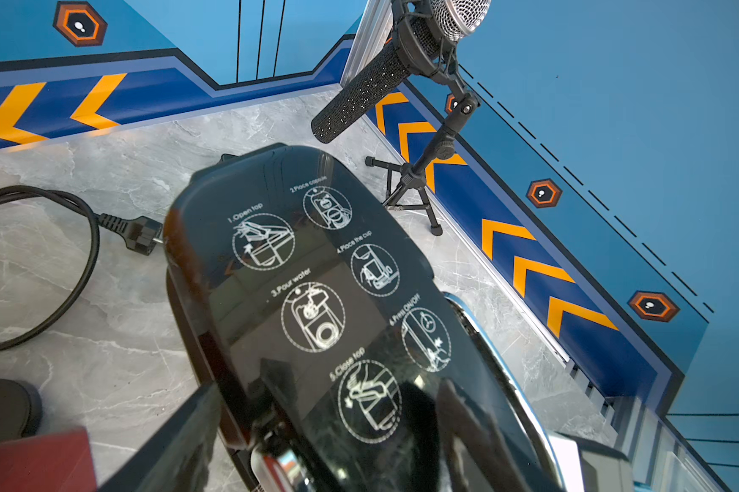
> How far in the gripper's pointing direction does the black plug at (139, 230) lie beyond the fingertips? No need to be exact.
Around 21 centimeters
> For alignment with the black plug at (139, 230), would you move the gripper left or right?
Left
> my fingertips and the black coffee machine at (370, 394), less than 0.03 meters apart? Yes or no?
Yes
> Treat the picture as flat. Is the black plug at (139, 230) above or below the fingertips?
Above
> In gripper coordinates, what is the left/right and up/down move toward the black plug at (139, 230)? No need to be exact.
20 centimeters to the left, 5 centimeters down
